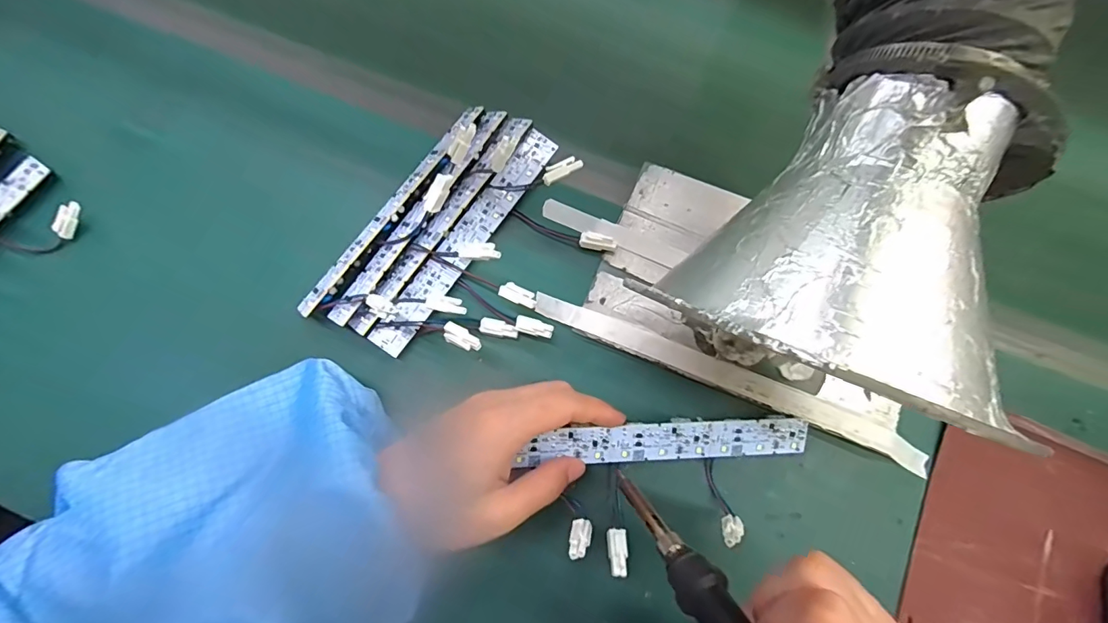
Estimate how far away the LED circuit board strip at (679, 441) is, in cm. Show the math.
Edge pixels: (524, 447), (807, 432)
Physical span ≈ 17.4 cm
Span in pixels = √((807 − 524)² + (447 − 432)²) = 283 px
Focal length ≈ 470 px
Distance = focal length × physical span ÷ span in pixels = 470 × 17.4 ÷ 283 = 28.9 cm
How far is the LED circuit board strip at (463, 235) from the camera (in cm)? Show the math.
Edge pixels: (548, 137), (380, 349)
Physical span ≈ 19.1 cm
Span in pixels = √((548 − 380)² + (349 − 137)²) = 270 px
Distance = focal length × physical span ÷ span in pixels = 470 × 19.1 ÷ 270 = 33.2 cm
